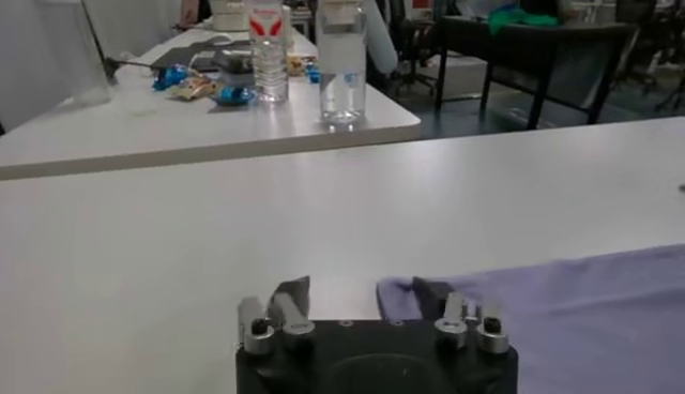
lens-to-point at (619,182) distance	0.344 metres
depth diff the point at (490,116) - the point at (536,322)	2.555 metres
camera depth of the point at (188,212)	0.318 metres
